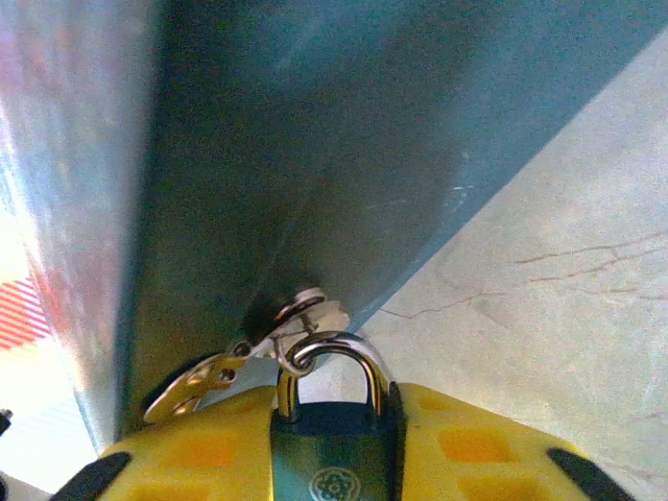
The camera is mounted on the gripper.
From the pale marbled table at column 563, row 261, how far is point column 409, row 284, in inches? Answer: approx. 1.6 inches
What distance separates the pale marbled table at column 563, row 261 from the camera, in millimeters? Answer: approx. 79 millimeters
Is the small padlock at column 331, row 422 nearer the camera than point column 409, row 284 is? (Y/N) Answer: Y
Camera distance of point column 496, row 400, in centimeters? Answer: approx. 9.9 centimeters
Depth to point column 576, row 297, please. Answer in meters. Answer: approx. 0.078 meters
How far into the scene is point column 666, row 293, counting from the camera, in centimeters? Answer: approx. 6.7 centimeters
